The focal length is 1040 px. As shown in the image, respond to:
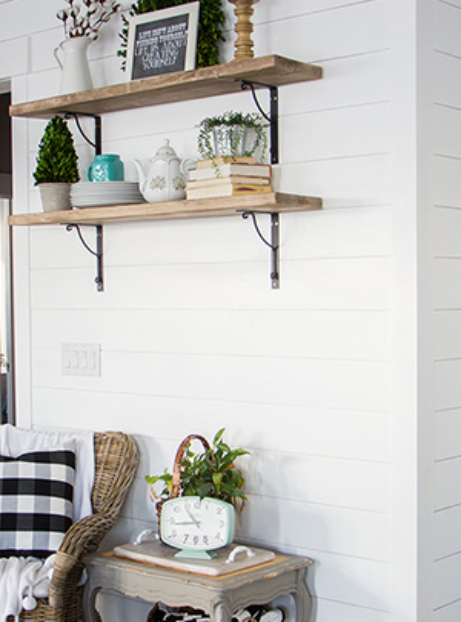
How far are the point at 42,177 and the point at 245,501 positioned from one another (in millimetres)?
1314

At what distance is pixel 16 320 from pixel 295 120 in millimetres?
1454

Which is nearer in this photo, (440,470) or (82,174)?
(440,470)

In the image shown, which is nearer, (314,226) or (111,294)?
(314,226)

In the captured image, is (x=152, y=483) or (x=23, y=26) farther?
(x=23, y=26)

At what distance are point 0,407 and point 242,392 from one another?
2.32m

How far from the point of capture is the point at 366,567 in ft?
9.63

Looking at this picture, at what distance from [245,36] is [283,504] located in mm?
1394

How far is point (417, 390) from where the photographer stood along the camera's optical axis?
2.83 meters

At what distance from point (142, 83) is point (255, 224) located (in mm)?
557

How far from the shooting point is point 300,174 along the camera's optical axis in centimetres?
310

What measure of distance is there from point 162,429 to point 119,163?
894 millimetres

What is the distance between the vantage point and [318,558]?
3.05m

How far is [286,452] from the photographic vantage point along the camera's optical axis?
3128 millimetres

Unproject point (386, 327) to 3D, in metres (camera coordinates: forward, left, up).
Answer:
(2.90, -0.43, -0.05)

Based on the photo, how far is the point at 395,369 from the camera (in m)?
2.87

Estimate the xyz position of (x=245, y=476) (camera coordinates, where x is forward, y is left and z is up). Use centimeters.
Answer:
(322, -5, -52)

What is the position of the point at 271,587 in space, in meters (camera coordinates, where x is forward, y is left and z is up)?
(2.91, -0.12, -0.78)

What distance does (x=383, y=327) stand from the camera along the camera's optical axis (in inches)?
115

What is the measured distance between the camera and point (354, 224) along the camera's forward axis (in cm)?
298

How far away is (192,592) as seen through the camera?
9.26ft
